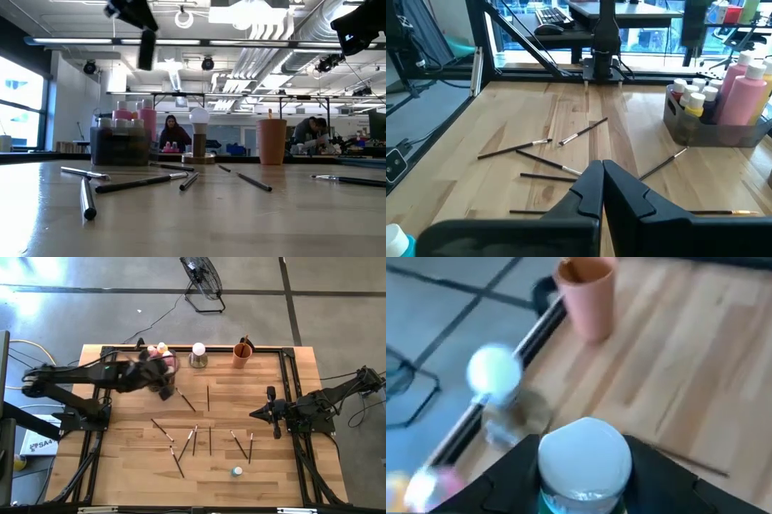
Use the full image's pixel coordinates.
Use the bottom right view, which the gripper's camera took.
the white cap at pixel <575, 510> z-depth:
89 mm
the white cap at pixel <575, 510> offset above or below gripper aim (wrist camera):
down: 4 mm
